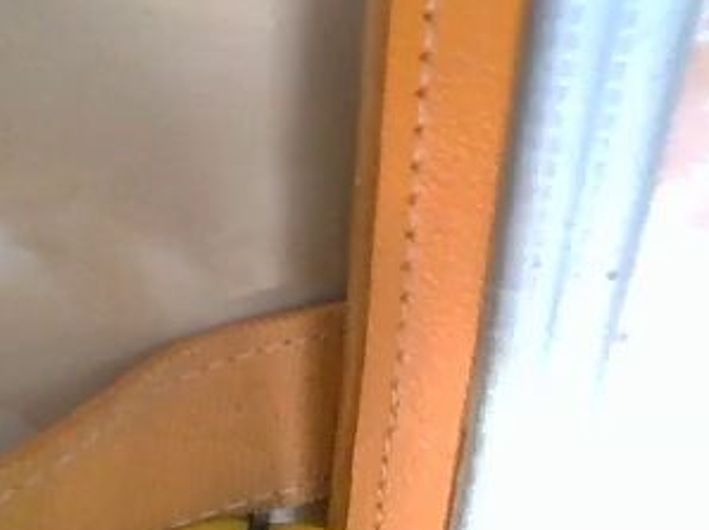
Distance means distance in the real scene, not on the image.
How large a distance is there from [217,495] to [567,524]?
3.6 centimetres

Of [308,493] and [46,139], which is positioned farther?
[308,493]

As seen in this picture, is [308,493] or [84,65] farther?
[308,493]

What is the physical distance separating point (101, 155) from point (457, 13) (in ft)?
0.095

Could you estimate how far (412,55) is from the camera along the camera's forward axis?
0.071m

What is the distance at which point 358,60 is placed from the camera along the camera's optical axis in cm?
7.8

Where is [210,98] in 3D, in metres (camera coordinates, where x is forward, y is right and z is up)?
(0.073, -0.011, 0.013)

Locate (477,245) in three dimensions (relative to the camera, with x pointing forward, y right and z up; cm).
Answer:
(7.9, 1.0, 0.2)

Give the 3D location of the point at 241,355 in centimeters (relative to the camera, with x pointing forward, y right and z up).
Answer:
(8.1, -1.0, -0.8)

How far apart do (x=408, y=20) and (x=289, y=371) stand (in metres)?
0.032

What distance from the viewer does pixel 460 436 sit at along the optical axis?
0.088 metres

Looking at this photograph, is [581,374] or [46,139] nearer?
[46,139]

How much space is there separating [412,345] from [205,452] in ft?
0.067

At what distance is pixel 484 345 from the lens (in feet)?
0.275

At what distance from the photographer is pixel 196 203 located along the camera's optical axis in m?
0.076

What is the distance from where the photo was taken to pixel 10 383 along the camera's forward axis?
7.4 cm

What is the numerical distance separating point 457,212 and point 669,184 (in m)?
0.019

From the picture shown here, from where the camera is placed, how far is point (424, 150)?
74 mm

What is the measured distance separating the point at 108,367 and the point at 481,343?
3.2 cm

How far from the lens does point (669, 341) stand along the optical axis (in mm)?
90

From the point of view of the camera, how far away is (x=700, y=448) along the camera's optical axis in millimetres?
98
